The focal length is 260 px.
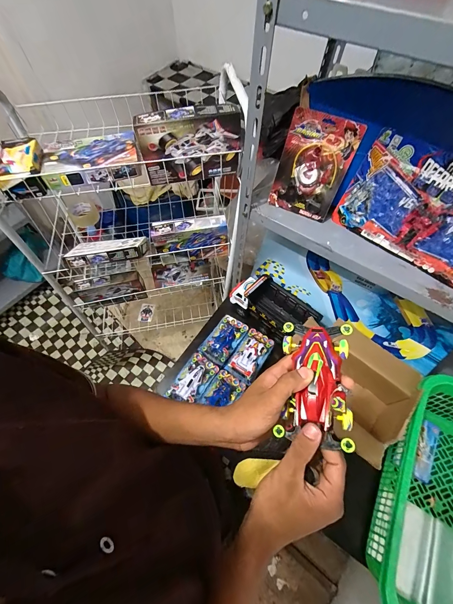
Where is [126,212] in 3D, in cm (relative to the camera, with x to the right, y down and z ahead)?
(-41.3, -37.3, 107.4)

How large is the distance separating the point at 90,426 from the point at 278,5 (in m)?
0.582

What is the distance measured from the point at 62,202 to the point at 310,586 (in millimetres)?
1948

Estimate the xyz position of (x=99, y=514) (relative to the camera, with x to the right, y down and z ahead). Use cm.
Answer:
(-10.0, 16.8, 20.4)

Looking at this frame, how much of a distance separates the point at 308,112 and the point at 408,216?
0.302m

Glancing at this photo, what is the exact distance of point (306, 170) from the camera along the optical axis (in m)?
0.588

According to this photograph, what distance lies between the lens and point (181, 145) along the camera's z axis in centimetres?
59.7

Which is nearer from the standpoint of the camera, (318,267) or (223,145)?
(223,145)

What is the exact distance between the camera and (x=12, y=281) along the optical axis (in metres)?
1.671

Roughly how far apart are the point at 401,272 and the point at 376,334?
38.4cm

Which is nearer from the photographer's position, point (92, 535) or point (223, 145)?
point (92, 535)

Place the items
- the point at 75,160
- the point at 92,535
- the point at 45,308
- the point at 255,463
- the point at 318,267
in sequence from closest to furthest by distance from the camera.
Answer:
the point at 92,535
the point at 255,463
the point at 75,160
the point at 318,267
the point at 45,308

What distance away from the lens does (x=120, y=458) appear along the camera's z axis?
261 millimetres

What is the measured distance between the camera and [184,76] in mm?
1883

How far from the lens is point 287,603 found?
3.618 feet

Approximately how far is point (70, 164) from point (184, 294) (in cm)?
122.1

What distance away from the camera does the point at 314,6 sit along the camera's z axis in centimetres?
34.7

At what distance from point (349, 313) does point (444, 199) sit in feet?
1.588

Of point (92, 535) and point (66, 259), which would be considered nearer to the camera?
point (92, 535)

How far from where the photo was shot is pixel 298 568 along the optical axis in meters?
1.201

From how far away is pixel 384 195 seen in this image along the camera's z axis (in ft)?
1.772

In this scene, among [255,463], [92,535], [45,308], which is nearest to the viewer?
[92,535]

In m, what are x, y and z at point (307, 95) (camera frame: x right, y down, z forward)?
(0.163, -0.418, 0.524)
